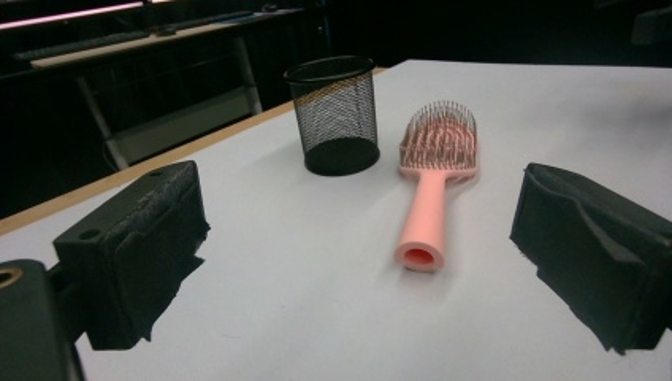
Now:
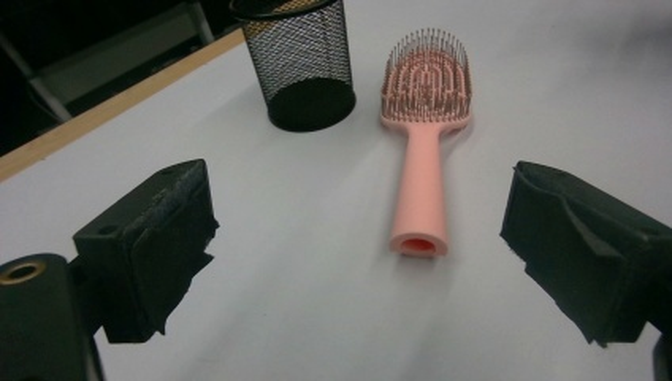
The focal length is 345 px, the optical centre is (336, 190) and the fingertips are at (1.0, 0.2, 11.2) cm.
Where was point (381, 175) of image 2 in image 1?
[394, 210]
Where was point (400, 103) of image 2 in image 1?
[415, 155]
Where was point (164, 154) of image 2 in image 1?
[212, 188]
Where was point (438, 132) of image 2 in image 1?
[445, 177]
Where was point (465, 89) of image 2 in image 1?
[473, 147]
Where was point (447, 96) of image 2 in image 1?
[456, 150]
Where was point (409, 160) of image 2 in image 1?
[418, 195]
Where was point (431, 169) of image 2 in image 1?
[436, 200]
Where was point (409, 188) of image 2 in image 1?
[415, 212]
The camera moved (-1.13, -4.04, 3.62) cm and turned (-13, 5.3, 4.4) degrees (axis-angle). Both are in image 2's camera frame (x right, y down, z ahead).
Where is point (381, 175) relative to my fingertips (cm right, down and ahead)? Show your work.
In image 1: (394, 210)
Lens distortion: small
Corrected for the turn = (394, 210) rotated by (13, -5.3, -4.4) degrees = (360, 128)
Shift in y = 128 - 175 = -47 px
Pixels from centre = 128 - 190 = -62 px
Depth = (focal length * move down - pixels from centre * move ahead) / shift = (345 * (-4.04) - (-62) * 3.62) / (-47) = (-1393.8 - (-224.44)) / (-47) = -1169.36 / (-47) = 24.9 cm
Right of the camera = (x - centre x) * depth / focal length = (381 - 336) * 24.9 / 345 = 3.2 cm
Down from the camera = (y - centre y) * depth / focal length = (175 - 190) * 24.9 / 345 = -1.1 cm
From the fingertips = (right, down, depth) - fingertips = (3.2, -1.1, 24.9) - (1.0, 0.2, 11.2) = (2.2, -1.3, 13.7) cm
Would closing now pinch that exact spot? no
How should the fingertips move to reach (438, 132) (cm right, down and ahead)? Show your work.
In image 1: (445, 177)
Lens distortion: small
Corrected for the turn = (445, 177) rotated by (13, -5.3, -4.4) degrees = (410, 91)
Shift in y = 91 - 132 = -41 px
Pixels from centre = 91 - 190 = -99 px
Depth = (focal length * move down - pixels from centre * move ahead) / shift = (345 * (-4.04) - (-99) * 3.62) / (-41) = (-1393.8 - (-358.38)) / (-41) = -1035.42 / (-41) = 25.3 cm
Right of the camera = (x - centre x) * depth / focal length = (438 - 336) * 25.3 / 345 = 7.5 cm
Down from the camera = (y - centre y) * depth / focal length = (132 - 190) * 25.3 / 345 = -4.3 cm
From the fingertips = (right, down, depth) - fingertips = (7.5, -4.3, 25.3) - (1.0, 0.2, 11.2) = (6.5, -4.5, 14.1) cm
Would closing now pinch that exact spot? no
